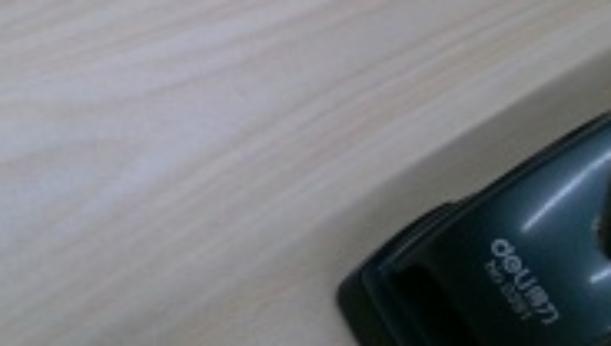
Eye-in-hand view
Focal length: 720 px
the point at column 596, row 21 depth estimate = 294 millimeters.
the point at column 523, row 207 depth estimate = 180 millimeters.
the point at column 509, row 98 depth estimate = 262 millimeters.
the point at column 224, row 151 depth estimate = 217 millimeters.
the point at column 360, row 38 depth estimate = 253 millimeters.
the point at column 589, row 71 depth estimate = 279 millimeters.
